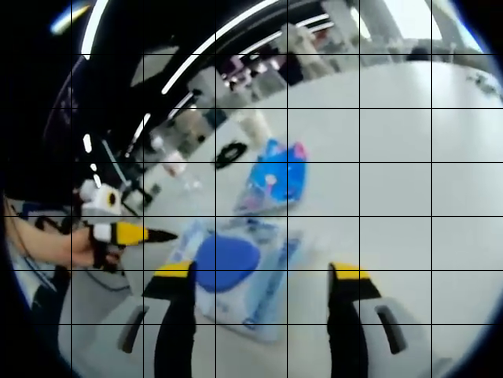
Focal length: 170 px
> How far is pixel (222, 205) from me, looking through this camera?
about 0.301 m
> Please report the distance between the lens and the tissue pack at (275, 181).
about 0.242 m
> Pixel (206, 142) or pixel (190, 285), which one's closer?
pixel (190, 285)
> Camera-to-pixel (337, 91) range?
about 0.453 m
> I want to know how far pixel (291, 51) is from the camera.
about 1.820 m
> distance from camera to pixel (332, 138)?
about 0.271 m
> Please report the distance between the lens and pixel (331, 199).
about 0.184 m
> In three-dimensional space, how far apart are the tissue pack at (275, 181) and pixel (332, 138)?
about 0.139 m
